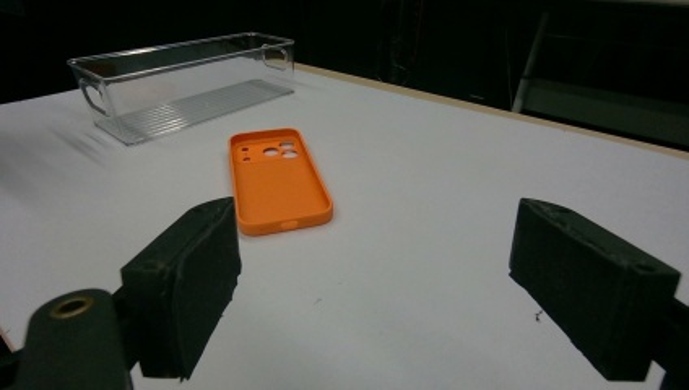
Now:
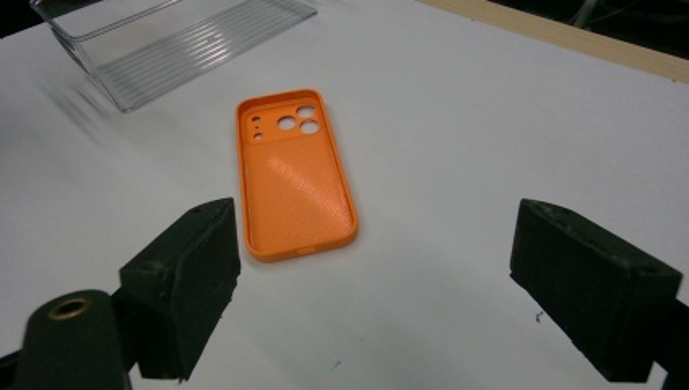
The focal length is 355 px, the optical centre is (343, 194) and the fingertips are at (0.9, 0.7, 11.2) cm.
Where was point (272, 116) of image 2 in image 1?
[258, 147]
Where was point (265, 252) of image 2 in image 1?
[252, 223]
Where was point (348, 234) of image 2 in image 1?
[325, 212]
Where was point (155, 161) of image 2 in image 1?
[154, 176]
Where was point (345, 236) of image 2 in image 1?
[322, 212]
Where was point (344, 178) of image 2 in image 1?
[321, 181]
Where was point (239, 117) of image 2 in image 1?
[231, 146]
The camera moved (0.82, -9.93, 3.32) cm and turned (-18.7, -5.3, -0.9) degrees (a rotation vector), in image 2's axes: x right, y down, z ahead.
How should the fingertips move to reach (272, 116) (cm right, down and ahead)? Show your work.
In image 1: (258, 147)
Lens distortion: small
With the camera's turn undone = (258, 147) rotated by (18.7, 5.3, 0.9) degrees = (287, 20)
Shift in y = 20 − 116 = -96 px
Pixels from centre = 20 − 194 = -174 px
Depth = (focal length × move down − pixels from centre × move ahead) / shift = (355 × (-9.93) − (-174) × 3.32) / (-96) = (-3525.15 − (-577.68)) / (-96) = -2947.47 / (-96) = 30.7 cm
Right of the camera = (x − centre x) × depth / focal length = (272 − 343) × 30.7 / 355 = -6.1 cm
Down from the camera = (y − centre y) × depth / focal length = (116 − 194) × 30.7 / 355 = -6.7 cm
Offset = (right, down, depth) − fingertips = (-6.1, -6.7, 30.7) − (0.9, 0.7, 11.2) = (-7.0, -7.4, 19.5) cm
Would closing now pinch that exact spot? no
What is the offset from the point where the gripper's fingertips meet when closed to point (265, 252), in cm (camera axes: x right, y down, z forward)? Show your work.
In image 1: (252, 223)
Lens distortion: small
With the camera's turn undone = (252, 223) rotated by (18.7, 5.3, 0.9) degrees = (285, 105)
Shift in y = 105 − 252 = -147 px
Pixels from centre = 105 − 194 = -89 px
Depth = (focal length × move down − pixels from centre × move ahead) / shift = (355 × (-9.93) − (-89) × 3.32) / (-147) = (-3525.15 − (-295.48)) / (-147) = -3229.67 / (-147) = 22.0 cm
Right of the camera = (x − centre x) × depth / focal length = (265 − 343) × 22.0 / 355 = -4.8 cm
Down from the camera = (y − centre y) × depth / focal length = (252 − 194) × 22.0 / 355 = 3.6 cm
Offset = (right, down, depth) − fingertips = (-4.8, 3.6, 22.0) − (0.9, 0.7, 11.2) = (-5.7, 2.9, 10.8) cm
Would closing now pinch that exact spot? no
